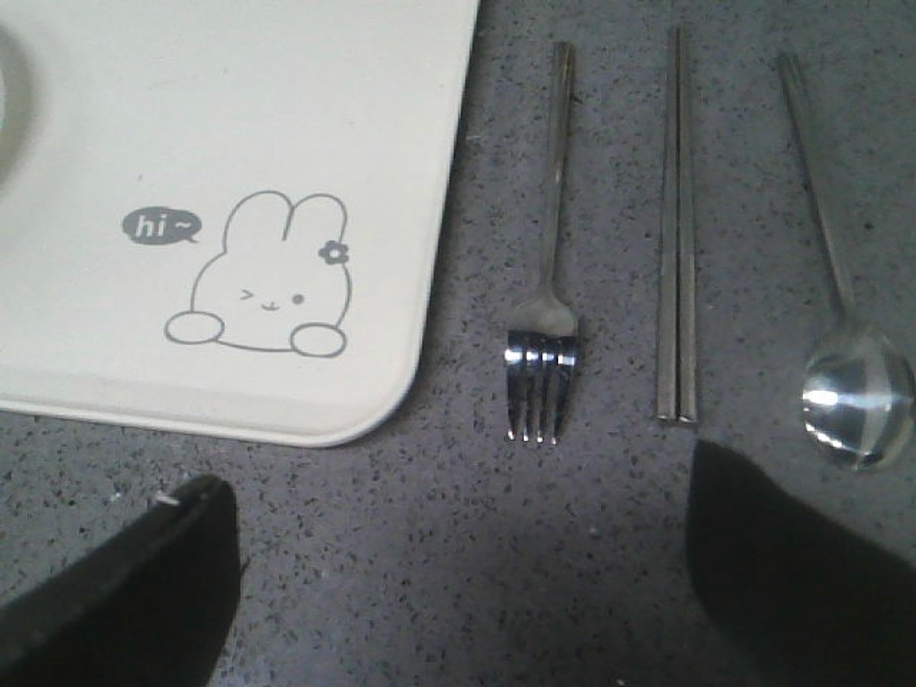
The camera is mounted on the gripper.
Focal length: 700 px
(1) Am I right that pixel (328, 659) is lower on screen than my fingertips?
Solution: Yes
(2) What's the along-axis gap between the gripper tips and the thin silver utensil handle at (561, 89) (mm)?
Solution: 227 mm
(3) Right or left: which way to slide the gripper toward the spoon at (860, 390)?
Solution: Right
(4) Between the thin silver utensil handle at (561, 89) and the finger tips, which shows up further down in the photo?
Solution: The finger tips
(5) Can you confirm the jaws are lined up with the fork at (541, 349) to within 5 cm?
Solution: Yes
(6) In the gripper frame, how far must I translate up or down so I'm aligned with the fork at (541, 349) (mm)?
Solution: Down: 25 mm
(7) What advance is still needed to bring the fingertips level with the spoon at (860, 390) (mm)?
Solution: 122 mm
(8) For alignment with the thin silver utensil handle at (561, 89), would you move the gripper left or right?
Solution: Right
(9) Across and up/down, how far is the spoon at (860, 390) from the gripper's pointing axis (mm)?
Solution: Right: 135 mm and down: 34 mm
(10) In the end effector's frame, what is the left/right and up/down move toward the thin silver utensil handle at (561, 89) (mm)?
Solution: Right: 42 mm and up: 60 mm
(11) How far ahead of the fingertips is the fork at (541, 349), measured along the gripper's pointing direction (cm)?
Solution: 13.4 cm
